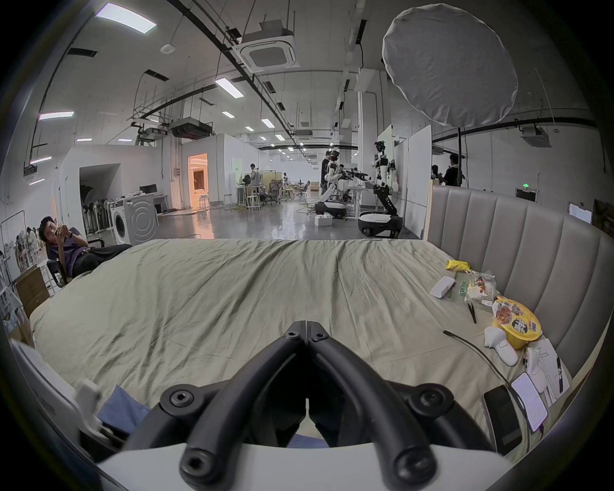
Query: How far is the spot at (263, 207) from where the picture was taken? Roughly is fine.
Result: 5.9 metres.
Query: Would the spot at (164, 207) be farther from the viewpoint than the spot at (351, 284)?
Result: Yes.
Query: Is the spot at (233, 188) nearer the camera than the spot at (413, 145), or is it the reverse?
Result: The spot at (413, 145).
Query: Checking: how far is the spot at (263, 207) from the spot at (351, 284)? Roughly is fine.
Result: 5.7 metres.
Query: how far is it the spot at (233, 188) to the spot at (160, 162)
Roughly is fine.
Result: 3.5 metres.
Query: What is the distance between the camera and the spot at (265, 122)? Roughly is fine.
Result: 6.1 metres.
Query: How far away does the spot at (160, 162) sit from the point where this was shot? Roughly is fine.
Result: 5.2 metres.
